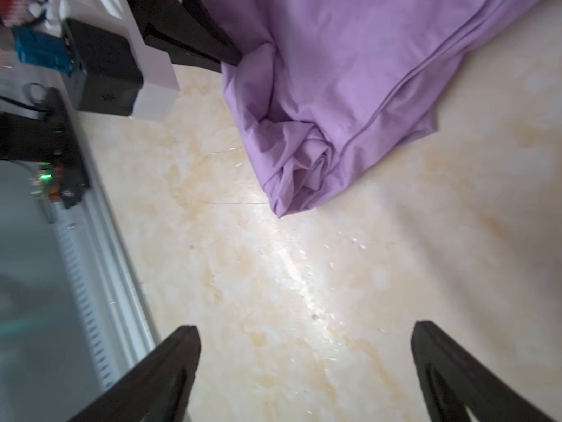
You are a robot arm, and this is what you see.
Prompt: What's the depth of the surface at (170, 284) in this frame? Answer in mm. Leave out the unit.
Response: 307

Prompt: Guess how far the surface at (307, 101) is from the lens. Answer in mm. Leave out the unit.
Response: 195

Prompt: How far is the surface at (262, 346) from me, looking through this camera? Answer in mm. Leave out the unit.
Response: 237

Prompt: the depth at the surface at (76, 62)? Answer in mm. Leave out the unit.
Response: 124

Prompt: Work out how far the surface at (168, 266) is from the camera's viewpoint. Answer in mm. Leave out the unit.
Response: 311

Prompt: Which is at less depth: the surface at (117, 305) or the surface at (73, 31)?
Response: surface at (73, 31)

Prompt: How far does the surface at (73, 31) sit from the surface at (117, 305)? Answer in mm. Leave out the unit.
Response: 335

